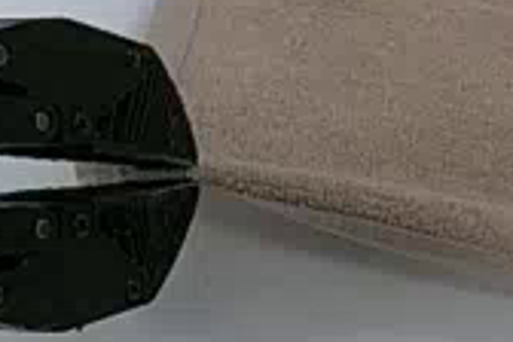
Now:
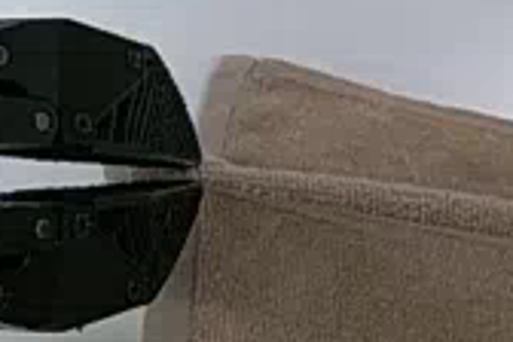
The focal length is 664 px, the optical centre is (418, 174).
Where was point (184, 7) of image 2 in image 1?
out of view
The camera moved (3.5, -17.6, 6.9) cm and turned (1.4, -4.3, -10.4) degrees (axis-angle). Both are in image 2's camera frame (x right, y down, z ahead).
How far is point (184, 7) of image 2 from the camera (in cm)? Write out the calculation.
Same point in image 1: out of view, so can't triangulate
Depth ≈ 32.8 cm
